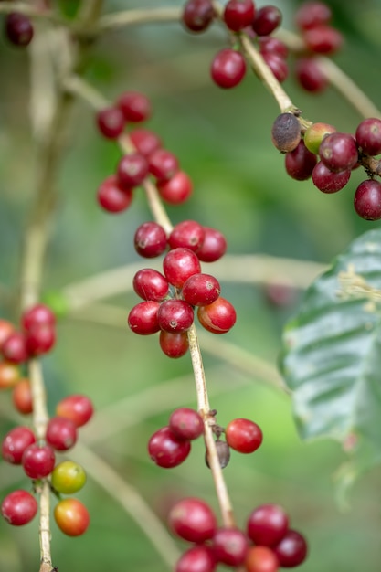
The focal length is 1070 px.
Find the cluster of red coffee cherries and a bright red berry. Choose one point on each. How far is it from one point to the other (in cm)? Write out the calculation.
Cluster of red coffee cherries: at (179, 284), depth ≈ 40.1 cm
Bright red berry: at (243, 435), depth ≈ 37.4 cm
Gap across the image ≈ 5.7 cm
Depth gap = 40.1 - 37.4 = 2.7 cm
Total distance = √(gap across the image² + depth gap²) = √(5.7² + 2.7²) = 6.3 cm
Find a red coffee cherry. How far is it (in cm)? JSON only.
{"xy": [193, 520], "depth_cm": 34.2}
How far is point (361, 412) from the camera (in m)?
0.40
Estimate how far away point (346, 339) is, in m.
0.41
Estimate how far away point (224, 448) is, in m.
0.37
